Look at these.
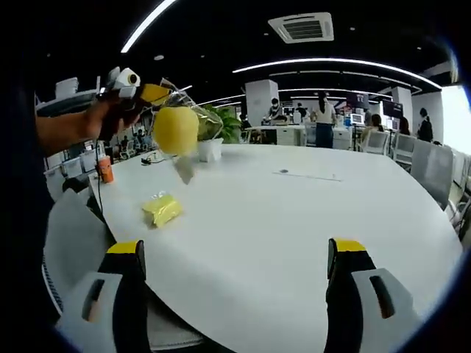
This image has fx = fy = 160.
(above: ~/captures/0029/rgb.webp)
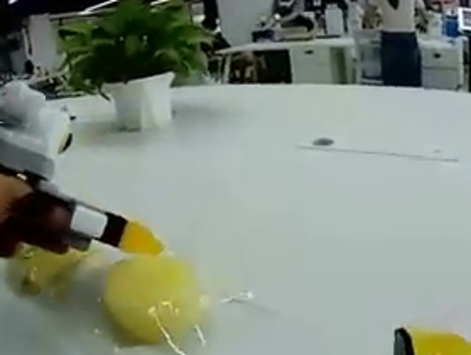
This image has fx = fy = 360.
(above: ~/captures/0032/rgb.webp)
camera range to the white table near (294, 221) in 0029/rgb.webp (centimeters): 32
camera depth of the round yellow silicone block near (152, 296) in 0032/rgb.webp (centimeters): 25
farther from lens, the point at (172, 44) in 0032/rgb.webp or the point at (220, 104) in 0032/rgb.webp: point at (220, 104) in 0032/rgb.webp
